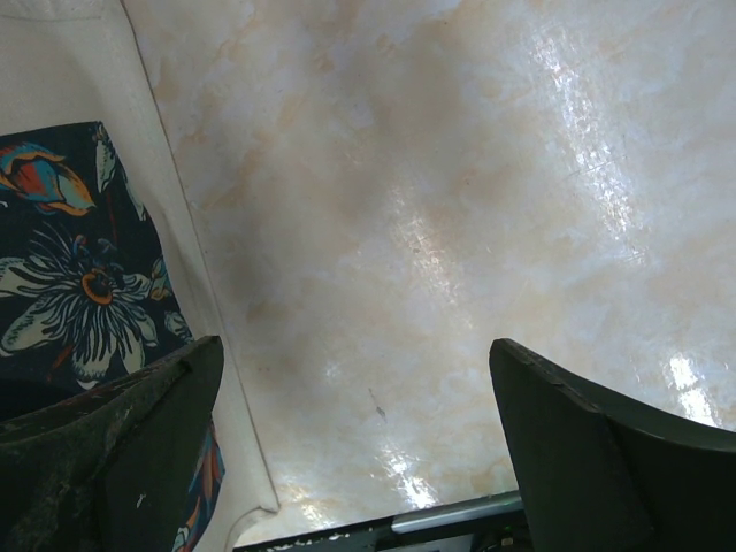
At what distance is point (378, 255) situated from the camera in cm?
23.8

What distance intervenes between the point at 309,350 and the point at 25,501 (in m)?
0.212

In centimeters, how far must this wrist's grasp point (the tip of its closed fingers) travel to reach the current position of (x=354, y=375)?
13.1

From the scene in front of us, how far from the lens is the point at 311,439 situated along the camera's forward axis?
30.4 centimetres

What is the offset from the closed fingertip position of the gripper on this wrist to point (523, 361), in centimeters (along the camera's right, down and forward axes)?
(4.5, 0.2, -2.8)

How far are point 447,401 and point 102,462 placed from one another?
0.214m

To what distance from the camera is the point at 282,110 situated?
21.7cm

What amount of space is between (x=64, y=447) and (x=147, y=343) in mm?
152

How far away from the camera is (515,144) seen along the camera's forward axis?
0.662ft

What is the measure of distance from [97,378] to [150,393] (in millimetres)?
99

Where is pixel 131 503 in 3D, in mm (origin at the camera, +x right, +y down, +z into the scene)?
(-48, 45, 90)

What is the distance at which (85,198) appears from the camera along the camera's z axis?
0.625ft

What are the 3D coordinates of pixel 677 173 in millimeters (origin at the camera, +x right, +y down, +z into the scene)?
(134, -46, 193)

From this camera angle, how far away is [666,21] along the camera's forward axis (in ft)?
0.565

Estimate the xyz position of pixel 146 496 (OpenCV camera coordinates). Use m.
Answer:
(-0.048, 0.047, 0.096)

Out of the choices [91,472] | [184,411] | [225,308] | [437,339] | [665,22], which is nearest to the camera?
[91,472]

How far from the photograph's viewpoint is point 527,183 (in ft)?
0.681

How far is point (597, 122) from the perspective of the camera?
0.191 m

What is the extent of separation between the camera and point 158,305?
0.747ft

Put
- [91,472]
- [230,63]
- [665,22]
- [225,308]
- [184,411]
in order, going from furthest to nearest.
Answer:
[225,308]
[230,63]
[665,22]
[184,411]
[91,472]

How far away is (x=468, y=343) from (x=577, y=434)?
0.159 metres

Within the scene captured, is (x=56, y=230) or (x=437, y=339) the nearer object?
(x=56, y=230)

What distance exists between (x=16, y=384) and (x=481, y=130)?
202 mm

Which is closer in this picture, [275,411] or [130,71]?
[130,71]

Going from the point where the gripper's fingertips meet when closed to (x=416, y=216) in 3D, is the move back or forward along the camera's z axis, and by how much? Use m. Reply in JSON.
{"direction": "forward", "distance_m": 0.076}

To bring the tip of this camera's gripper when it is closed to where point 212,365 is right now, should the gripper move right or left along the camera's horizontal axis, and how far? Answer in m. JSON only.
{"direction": "left", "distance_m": 0.044}
